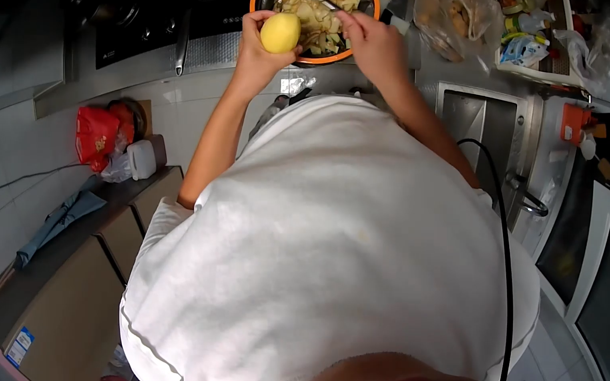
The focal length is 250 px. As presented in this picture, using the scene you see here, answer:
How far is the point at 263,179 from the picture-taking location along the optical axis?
267mm

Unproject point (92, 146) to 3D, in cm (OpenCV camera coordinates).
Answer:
(-126.9, -24.3, 104.7)

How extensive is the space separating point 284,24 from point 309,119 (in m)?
0.151

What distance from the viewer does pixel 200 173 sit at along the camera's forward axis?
0.388 m

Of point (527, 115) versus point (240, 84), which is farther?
point (527, 115)

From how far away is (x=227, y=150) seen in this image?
0.387 meters

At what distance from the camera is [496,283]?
0.555 ft

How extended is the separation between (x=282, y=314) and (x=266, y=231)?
0.275 feet

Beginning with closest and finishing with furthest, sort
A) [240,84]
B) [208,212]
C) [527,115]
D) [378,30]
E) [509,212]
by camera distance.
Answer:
[208,212]
[378,30]
[240,84]
[527,115]
[509,212]

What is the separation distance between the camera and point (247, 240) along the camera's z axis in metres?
0.226

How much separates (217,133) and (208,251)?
0.214 m

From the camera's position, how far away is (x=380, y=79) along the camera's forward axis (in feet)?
1.039

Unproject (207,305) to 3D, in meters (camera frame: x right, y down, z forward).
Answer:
(-0.084, 0.100, 0.184)

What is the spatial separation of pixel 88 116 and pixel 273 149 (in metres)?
1.437

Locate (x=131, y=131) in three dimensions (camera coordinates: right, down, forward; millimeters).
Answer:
(-1130, -367, 1277)

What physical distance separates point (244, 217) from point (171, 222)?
6.38 inches

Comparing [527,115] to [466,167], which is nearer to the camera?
[466,167]

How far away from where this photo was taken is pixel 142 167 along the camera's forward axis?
4.290 ft

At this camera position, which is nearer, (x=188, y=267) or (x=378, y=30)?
(x=188, y=267)

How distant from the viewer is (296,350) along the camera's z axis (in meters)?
0.148

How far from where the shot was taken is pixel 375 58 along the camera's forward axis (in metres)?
0.302

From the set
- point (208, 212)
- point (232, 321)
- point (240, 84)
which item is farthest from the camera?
point (240, 84)

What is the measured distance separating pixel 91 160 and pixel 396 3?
5.663 ft
